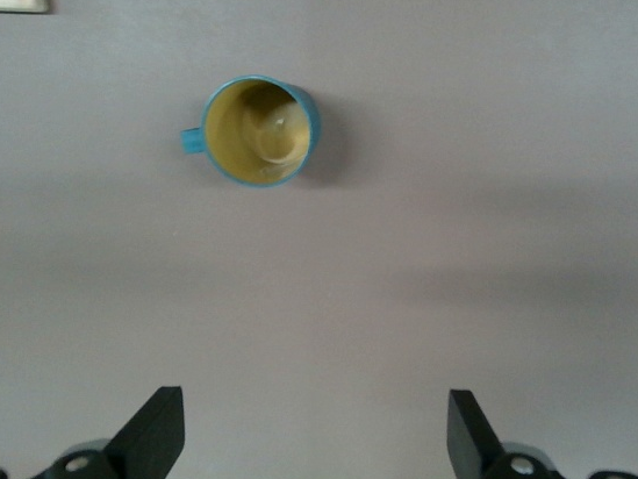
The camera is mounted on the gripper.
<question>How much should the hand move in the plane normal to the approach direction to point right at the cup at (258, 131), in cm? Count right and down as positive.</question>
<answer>-7.3, -12.6</answer>
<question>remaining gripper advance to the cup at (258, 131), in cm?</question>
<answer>27.7</answer>
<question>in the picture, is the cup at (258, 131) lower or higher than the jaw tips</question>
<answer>higher</answer>
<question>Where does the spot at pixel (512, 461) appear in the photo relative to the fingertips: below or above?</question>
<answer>below</answer>
